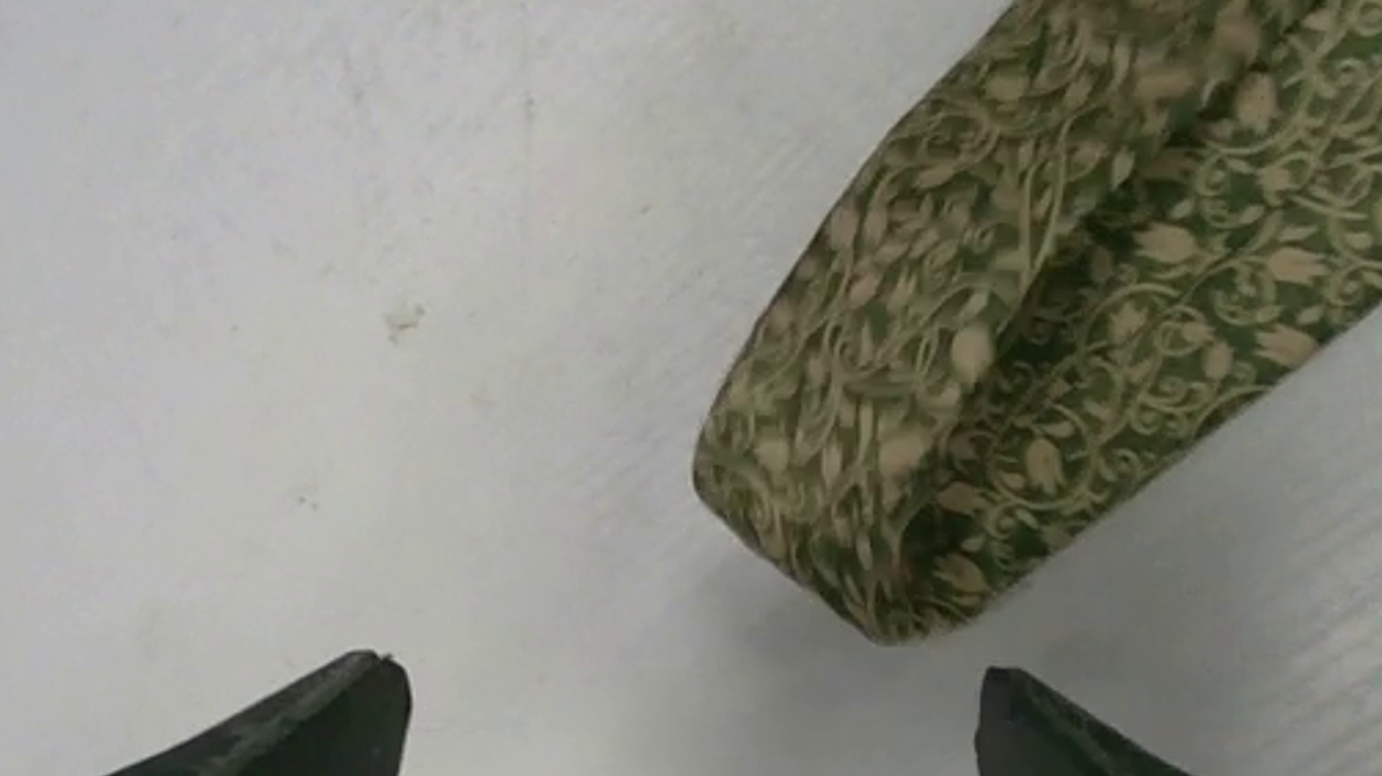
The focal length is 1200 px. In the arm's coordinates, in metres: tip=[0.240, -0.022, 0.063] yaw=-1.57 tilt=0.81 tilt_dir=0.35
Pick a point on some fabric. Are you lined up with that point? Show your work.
Fabric: at (1295, 67)
Where the gripper would land if lowered vertically: (815, 608)
Offset right in the image ≈ 0.069 m
Offset up in the image ≈ 0.082 m
Image right, in the arm's axes = (cos(yaw), sin(yaw)) = (cos(-1.57), sin(-1.57)) = (0.001, -1.000)
Image up, in the arm's axes = (-sin(yaw), cos(yaw)) = (1.000, 0.001)
Move = offset right × image right + offset up × image up = 0.069 × (0.001, -1.000) + 0.082 × (1.000, 0.001) = (0.082, -0.069) m
Target = tip + move = (0.240, -0.022) + (0.082, -0.069) = (0.322, -0.091) m
Distance to move = √(0.082² + (-0.069)²) = 0.107 m
Lined up (within 0.02 m)? 0.107 ≥ 0.02, so no
